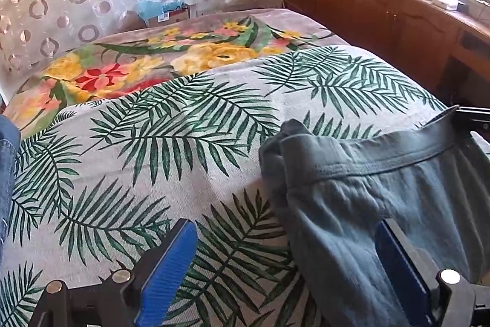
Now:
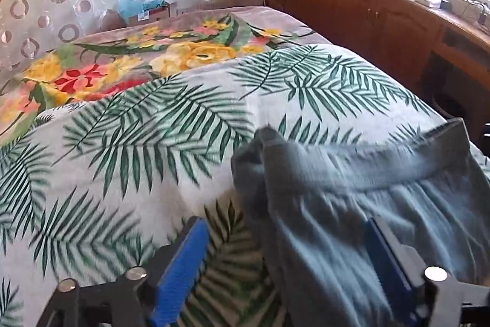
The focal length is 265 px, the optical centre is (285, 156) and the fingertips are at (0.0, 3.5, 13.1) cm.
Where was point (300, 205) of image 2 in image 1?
[315, 194]
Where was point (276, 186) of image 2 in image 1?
[294, 176]
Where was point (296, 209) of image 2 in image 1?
[313, 197]
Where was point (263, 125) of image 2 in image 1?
[289, 119]
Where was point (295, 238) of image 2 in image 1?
[314, 224]
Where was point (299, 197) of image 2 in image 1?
[314, 186]
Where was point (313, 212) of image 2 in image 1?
[327, 200]
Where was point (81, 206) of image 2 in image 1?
[110, 194]
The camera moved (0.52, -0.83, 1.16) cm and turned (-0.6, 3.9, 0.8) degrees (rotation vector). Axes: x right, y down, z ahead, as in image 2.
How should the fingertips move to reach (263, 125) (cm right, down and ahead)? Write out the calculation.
Match in image 1: (289, 119)
Lens distortion: small
Without the rotation = (289, 119) rotated by (0.6, -3.9, -0.8) degrees = (270, 116)
Parallax in y = 116 - 125 = -9 px, too small to triangulate
Estimated depth ≈ 23.8 cm
Right of the camera = (x - centre x) × depth / focal length = (263 - 285) × 23.8 / 265 = -2.0 cm
Down from the camera = (y - centre y) × depth / focal length = (125 - 156) × 23.8 / 265 = -2.8 cm
From the fingertips = (right, down, depth) - fingertips = (-2.0, -2.8, 23.8) - (0.0, 3.5, 13.1) = (-2.0, -6.3, 10.7) cm
Is that point where the fingertips would close? no
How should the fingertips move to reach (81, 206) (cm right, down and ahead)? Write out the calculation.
Match in image 1: (110, 194)
Lens distortion: too large to triangulate
Estimated depth ≈ 15.7 cm
Right of the camera ≈ -15.9 cm
Down from the camera ≈ 3.9 cm
From the fingertips = (right, down, depth) - fingertips = (-15.9, 3.9, 15.7) - (0.0, 3.5, 13.1) = (-15.9, 0.4, 2.6) cm
Is that point where the fingertips would close? no
